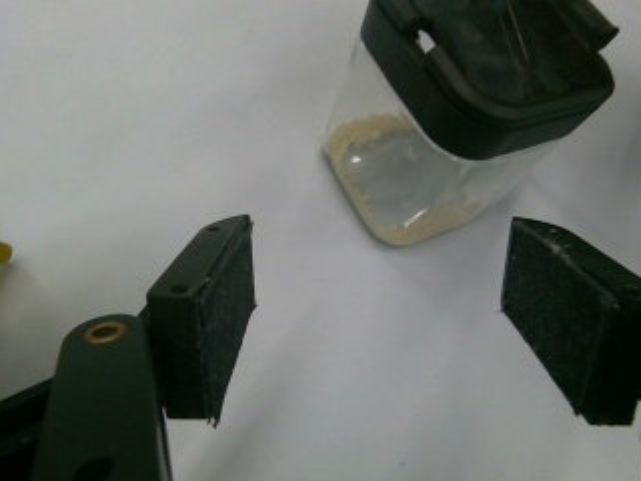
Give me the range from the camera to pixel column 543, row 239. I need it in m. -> It's 0.09 metres away.
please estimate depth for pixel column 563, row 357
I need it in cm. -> Approximately 8 centimetres.
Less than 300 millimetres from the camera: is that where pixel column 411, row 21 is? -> Yes.
